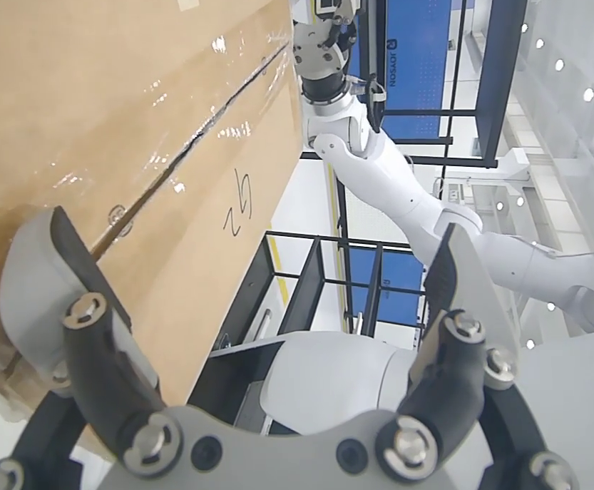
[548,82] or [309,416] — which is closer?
[309,416]

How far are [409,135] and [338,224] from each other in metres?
1.218

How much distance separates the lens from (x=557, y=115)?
4.612m

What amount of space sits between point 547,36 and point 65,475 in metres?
6.442

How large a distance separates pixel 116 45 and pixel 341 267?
12.064 ft

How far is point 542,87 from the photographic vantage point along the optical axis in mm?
4832

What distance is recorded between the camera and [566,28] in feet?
13.777

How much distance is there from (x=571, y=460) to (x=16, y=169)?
50.4 cm

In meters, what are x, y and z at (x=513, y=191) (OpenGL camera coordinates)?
(2.993, 0.737, -4.735)

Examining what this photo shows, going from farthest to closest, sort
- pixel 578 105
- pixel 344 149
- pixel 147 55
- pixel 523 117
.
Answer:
pixel 523 117, pixel 578 105, pixel 344 149, pixel 147 55

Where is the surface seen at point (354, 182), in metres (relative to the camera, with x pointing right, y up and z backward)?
(0.092, 0.098, -0.541)

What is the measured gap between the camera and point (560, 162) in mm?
4507

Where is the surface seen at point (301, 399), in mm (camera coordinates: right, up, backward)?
(7, -233, -537)

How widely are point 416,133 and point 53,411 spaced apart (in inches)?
126.50

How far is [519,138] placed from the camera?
4897 mm

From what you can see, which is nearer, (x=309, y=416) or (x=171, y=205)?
(x=171, y=205)

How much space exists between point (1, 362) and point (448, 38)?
3100 mm

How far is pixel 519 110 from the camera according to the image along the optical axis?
509.6cm

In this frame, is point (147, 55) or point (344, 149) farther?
point (344, 149)

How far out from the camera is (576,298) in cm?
53.3

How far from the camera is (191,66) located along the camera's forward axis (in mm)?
184

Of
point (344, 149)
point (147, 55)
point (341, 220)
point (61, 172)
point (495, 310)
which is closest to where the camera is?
point (495, 310)

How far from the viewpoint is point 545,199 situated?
4.387 meters
